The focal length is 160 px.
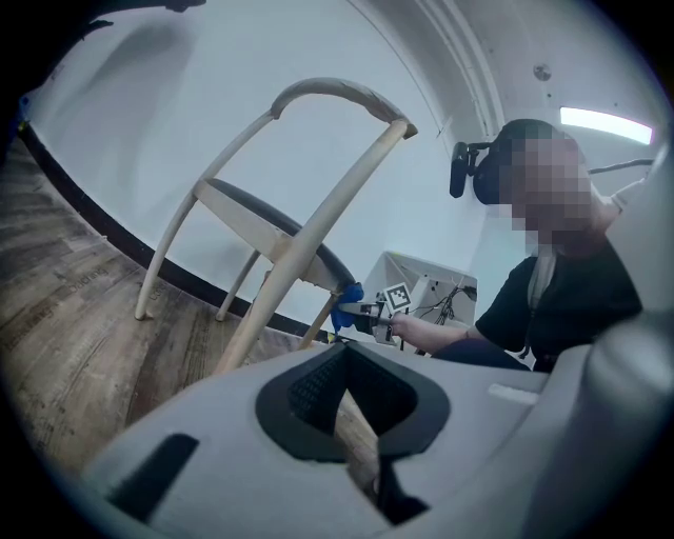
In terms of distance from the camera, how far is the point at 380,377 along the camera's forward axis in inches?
2.89

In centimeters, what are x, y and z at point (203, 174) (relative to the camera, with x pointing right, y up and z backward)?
(-31.6, 21.9, -27.3)

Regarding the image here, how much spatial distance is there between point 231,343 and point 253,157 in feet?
2.305

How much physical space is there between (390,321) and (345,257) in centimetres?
57.9

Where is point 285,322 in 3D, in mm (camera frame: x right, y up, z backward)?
(-287, -304, -819)

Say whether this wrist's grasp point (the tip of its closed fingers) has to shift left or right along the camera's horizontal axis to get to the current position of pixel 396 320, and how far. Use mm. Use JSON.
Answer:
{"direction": "right", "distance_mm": 144}

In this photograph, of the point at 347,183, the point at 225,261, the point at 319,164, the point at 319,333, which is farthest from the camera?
the point at 319,333

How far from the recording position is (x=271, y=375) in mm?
66

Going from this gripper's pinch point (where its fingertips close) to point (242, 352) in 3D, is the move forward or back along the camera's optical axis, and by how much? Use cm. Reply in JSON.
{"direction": "forward", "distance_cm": 6.1}

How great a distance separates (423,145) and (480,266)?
1.634 meters

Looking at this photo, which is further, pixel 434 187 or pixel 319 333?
pixel 434 187

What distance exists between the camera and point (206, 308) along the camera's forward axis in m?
0.539

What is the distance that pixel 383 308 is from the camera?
39.1 cm

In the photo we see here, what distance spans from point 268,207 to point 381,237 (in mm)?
926

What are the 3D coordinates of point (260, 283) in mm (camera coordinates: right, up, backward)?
(-362, -76, -694)

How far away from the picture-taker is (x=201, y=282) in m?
0.544

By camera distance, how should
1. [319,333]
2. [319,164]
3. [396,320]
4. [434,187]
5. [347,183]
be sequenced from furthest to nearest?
[434,187] → [319,333] → [319,164] → [396,320] → [347,183]

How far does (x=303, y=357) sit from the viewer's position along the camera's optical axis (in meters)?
0.086

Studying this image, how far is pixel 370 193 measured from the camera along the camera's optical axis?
2.966ft

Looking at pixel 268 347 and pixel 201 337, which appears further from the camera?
pixel 268 347

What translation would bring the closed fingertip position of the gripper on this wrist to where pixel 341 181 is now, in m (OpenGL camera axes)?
(-0.004, 0.165, -0.081)

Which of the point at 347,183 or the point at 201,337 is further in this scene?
the point at 201,337

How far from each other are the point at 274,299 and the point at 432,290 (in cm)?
102.5

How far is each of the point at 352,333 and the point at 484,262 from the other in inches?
77.11

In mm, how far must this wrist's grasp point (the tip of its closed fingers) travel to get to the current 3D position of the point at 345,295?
314

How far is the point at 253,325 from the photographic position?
17.1 centimetres

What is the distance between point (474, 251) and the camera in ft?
6.019
